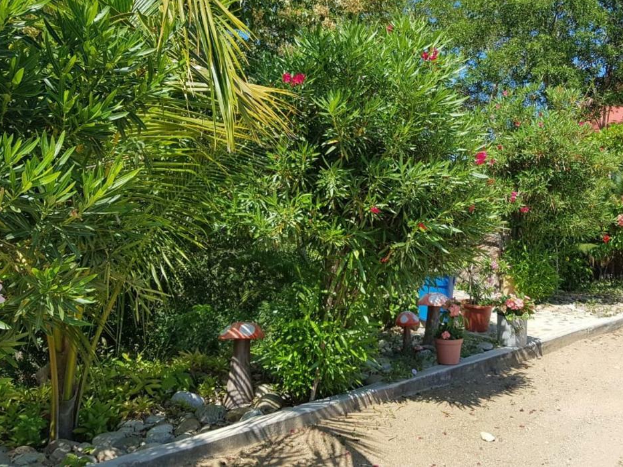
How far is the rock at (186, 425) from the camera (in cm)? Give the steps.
Opposite edges: (175, 430), (200, 426)
True span ≈ 18.3 cm
Span in pixels = √((200 - 175)² + (430 - 426)²) = 25 px
Focal length ≈ 640 px
Depth = focal length × true span / span in pixels = 640 × 18.3 / 25 = 468.5 cm
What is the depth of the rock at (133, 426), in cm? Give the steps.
Opposite edges: (119, 427), (147, 426)
True span ≈ 20.1 cm
Span in pixels = √((147 - 119)² + (427 - 426)²) = 28 px
Depth = focal length × true span / span in pixels = 640 × 20.1 / 28 = 459.4 cm
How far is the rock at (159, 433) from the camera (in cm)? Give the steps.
Opposite edges: (145, 435), (174, 435)
True span ≈ 19.7 cm
Span in pixels = 174 - 145 = 29 px
Depth = focal length × true span / span in pixels = 640 × 19.7 / 29 = 434.8 cm
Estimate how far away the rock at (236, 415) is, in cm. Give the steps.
Opposite edges: (225, 414), (252, 409)
True span ≈ 20.3 cm
Span in pixels = √((252 - 225)² + (414 - 409)²) = 27 px
Depth = focal length × true span / span in pixels = 640 × 20.3 / 27 = 481.2 cm
